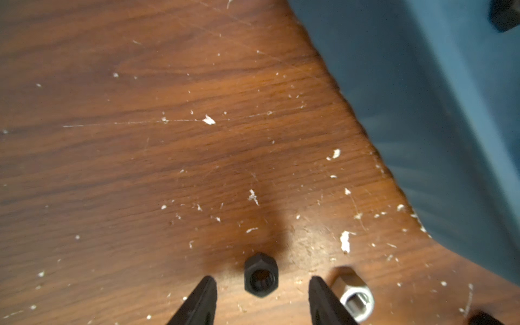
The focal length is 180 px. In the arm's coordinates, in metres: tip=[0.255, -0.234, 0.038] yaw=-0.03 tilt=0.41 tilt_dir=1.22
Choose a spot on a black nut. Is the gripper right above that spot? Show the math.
Black nut: at (260, 283)
Where the gripper would land: (257, 267)
Gap right in the picture: about 0.002 m
Gap up in the picture: about -0.012 m
Picture right, in the arm's axes = (cos(yaw), sin(yaw)) = (cos(-0.03), sin(-0.03)) = (1.000, -0.030)
Picture up, in the arm's axes = (-sin(yaw), cos(yaw)) = (0.030, 1.000)
Move = gap right * picture right + gap up * picture up = 0.002 * (1.000, -0.030) + (-0.012) * (0.030, 1.000) = (0.002, -0.012) m
Target = tip + move = (0.255, -0.234) + (0.002, -0.012) = (0.257, -0.246) m
Length of the move = sqrt(0.002^2 + (-0.012)^2) = 0.012 m
Lined up (within 0.02 m)? 0.012 < 0.02, so yes
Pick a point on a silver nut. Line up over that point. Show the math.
Silver nut: at (355, 301)
Where the gripper would land: (257, 267)
Gap right in the picture: about 0.065 m
Gap up in the picture: about -0.028 m
Picture right, in the arm's axes = (cos(yaw), sin(yaw)) = (cos(-0.03), sin(-0.03)) = (1.000, -0.030)
Picture up, in the arm's axes = (-sin(yaw), cos(yaw)) = (0.030, 1.000)
Move = gap right * picture right + gap up * picture up = 0.065 * (1.000, -0.030) + (-0.028) * (0.030, 1.000) = (0.064, -0.030) m
Target = tip + move = (0.255, -0.234) + (0.064, -0.030) = (0.319, -0.264) m
Length of the move = sqrt(0.064^2 + (-0.030)^2) = 0.071 m
Lined up before the move (within 0.02 m)? 0.071 >= 0.02, so no
